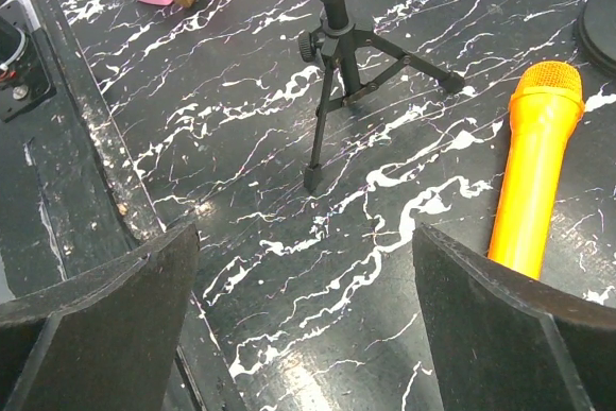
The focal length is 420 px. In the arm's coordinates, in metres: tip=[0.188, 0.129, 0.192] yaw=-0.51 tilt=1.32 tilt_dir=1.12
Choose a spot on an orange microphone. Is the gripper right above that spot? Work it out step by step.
Orange microphone: pixel (546, 102)
Where the gripper would land: (357, 308)
Offset right in the image ≈ 0.145 m
Offset up in the image ≈ 0.127 m
Image right, in the arm's axes = (cos(yaw), sin(yaw)) = (cos(-0.51), sin(-0.51)) = (0.873, -0.488)
Image up, in the arm's axes = (-sin(yaw), cos(yaw)) = (0.488, 0.873)
Move = offset right × image right + offset up × image up = 0.145 × (0.873, -0.488) + 0.127 × (0.488, 0.873) = (0.189, 0.040) m
Target = tip + move = (0.188, 0.129) + (0.189, 0.040) = (0.377, 0.169) m
Distance to move = √(0.189² + 0.040²) = 0.193 m
Lined up (within 0.02 m)? 0.193 ≥ 0.02, so no
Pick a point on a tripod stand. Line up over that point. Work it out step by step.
Tripod stand: pixel (336, 40)
Where the gripper would land: (357, 308)
Offset right in the image ≈ 0.005 m, ignoring height (the point only appears left of the landing spot because of the viewpoint)
Offset up in the image ≈ 0.163 m
Image right, in the arm's axes = (cos(yaw), sin(yaw)) = (cos(-0.51), sin(-0.51)) = (0.873, -0.488)
Image up, in the arm's axes = (-sin(yaw), cos(yaw)) = (0.488, 0.873)
Move = offset right × image right + offset up × image up = 0.005 × (0.873, -0.488) + 0.163 × (0.488, 0.873) = (0.084, 0.140) m
Target = tip + move = (0.188, 0.129) + (0.084, 0.140) = (0.272, 0.269) m
Distance to move = √(0.084² + 0.140²) = 0.163 m
Lined up before the move (within 0.02 m)? 0.163 ≥ 0.02, so no
